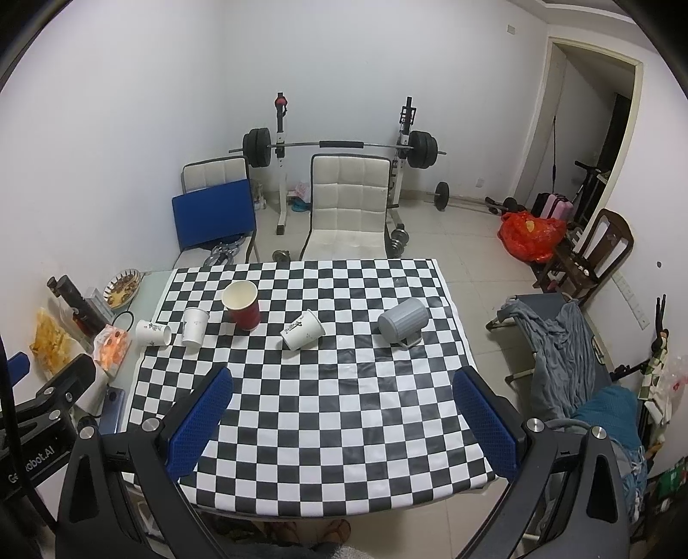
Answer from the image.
The white paper cup at (195, 327) gets reached by a sideways scan starting at the image centre if the scan goes which way, right or left?
left
Which way should I slide the crop box to centre the white paper cup at (195, 327), left or right?
left
If crop_x is updated from the grey ribbed mug's center x to the red paper cup at (243, 304)'s center x, does the crop move toward the left or right?
left
Which side of the red paper cup at (243, 304) needs a block so the grey ribbed mug can't slide sideways into it, right or left, from the camera's view?
right
